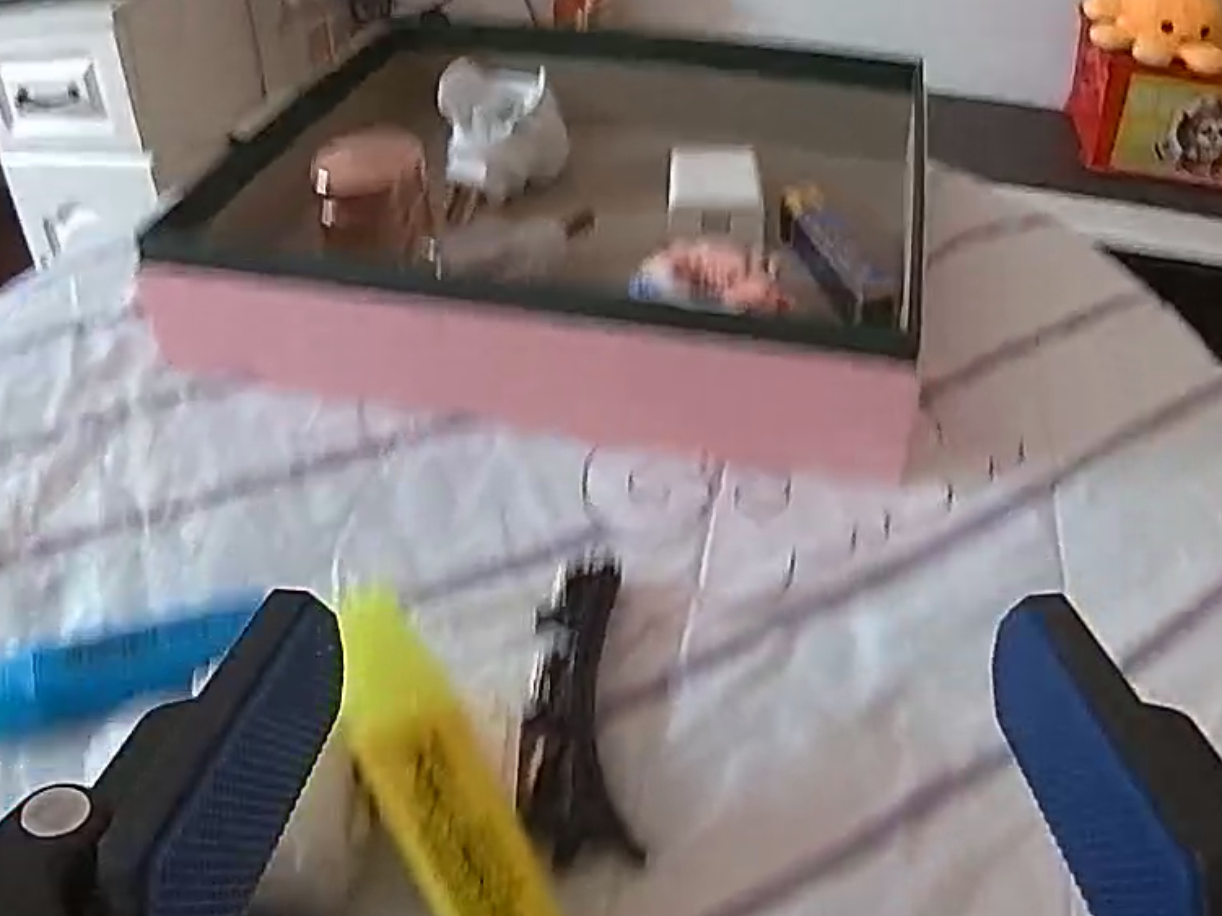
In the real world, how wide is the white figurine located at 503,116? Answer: 53 millimeters.
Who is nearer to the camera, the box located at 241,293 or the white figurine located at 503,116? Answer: The box.
